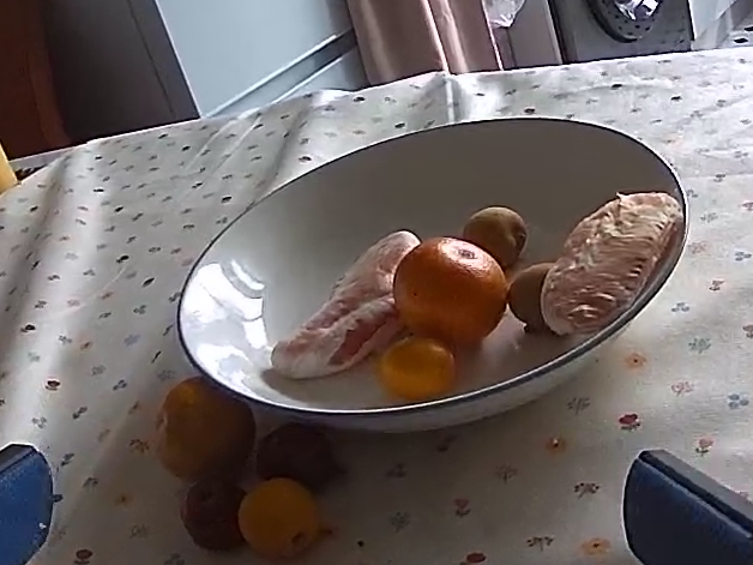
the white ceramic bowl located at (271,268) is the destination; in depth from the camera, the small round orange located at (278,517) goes farther
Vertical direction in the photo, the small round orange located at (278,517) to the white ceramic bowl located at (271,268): up.
